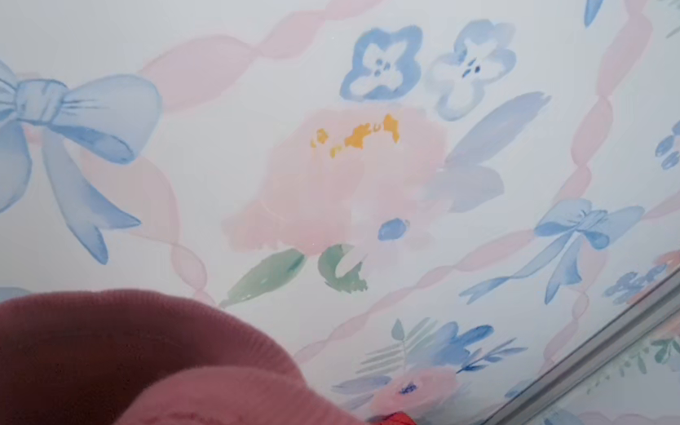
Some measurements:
The surface at x=173, y=185 and the surface at x=470, y=324 differ in depth, and the closer of them is the surface at x=173, y=185.
Measured in 3D, the distance from the surface at x=173, y=185 to the surface at x=390, y=111 is 16.9 centimeters.
The photo places the surface at x=390, y=111 at a depth of 42.3 centimeters.
The camera sees the surface at x=303, y=130 at a depth of 40.0 centimeters.
The distance between the lens and the surface at x=344, y=96 is 39.5 centimeters.
In this image, the depth of the surface at x=380, y=290 is roughly 58.0 centimeters.
The surface at x=351, y=46 sits 37.0 centimeters from the camera.
